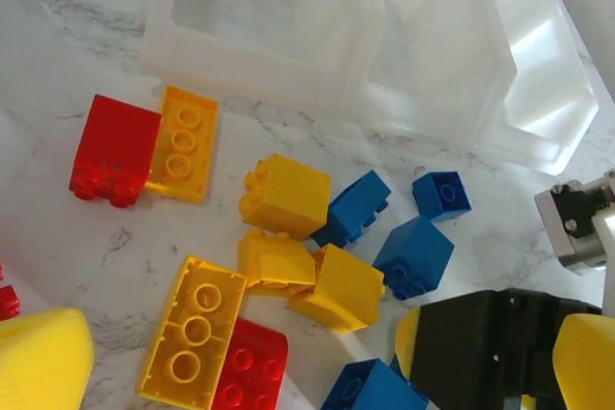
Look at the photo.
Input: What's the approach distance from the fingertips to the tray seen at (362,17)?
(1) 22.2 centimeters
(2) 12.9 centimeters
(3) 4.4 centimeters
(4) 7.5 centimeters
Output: 1
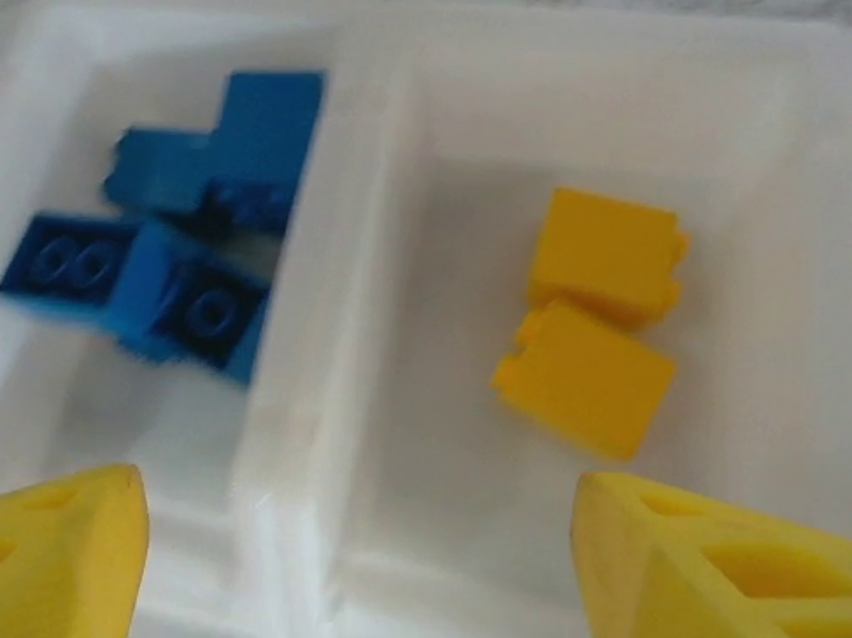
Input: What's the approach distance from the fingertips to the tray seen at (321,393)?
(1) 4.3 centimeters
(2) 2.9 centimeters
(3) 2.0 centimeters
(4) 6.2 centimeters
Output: 4
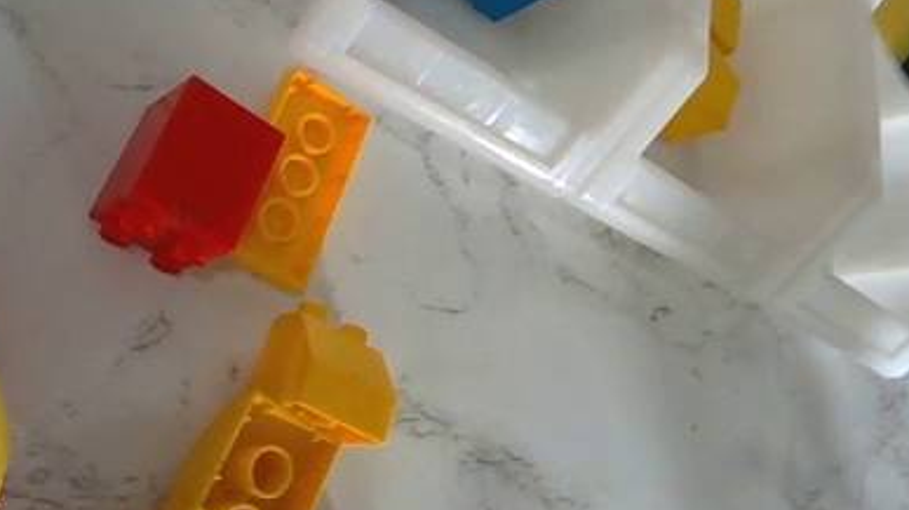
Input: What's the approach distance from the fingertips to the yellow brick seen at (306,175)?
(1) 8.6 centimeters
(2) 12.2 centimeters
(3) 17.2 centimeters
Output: 3
